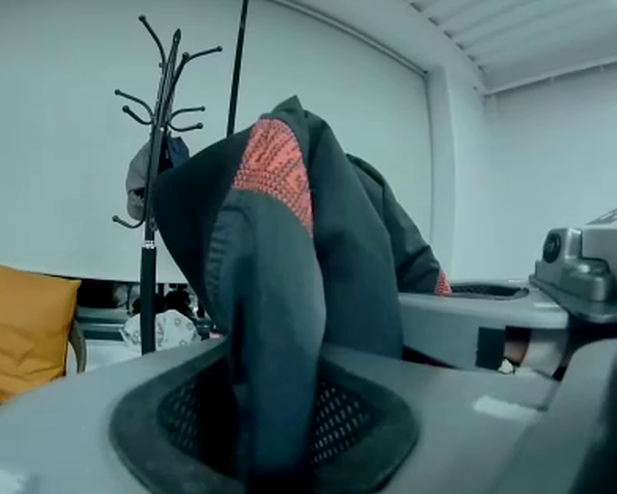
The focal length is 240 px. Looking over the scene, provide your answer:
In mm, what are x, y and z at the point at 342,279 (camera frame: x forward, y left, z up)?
(105, -15, -14)

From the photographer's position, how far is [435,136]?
6.267 feet

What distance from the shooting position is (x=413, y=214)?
1.868 m

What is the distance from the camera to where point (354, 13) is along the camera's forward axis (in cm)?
127.8

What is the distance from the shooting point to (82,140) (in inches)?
27.18

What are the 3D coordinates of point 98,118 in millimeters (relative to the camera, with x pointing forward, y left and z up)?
(712, 930, 578)

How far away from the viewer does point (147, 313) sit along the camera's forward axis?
624 millimetres

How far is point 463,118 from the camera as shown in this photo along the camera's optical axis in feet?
6.240

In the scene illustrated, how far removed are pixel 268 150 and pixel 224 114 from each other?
1.210m

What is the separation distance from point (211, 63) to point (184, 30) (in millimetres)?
259

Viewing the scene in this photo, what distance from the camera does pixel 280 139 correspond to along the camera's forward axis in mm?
81

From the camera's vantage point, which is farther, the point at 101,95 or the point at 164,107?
the point at 101,95

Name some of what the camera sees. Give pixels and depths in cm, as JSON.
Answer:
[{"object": "coat rack", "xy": [150, 279], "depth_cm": 62.4}]

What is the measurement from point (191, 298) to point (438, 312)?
1.533 meters

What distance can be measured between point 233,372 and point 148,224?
693mm

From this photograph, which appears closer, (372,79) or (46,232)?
(46,232)

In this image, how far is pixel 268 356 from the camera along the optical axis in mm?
77

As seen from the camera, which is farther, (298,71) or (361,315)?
(298,71)
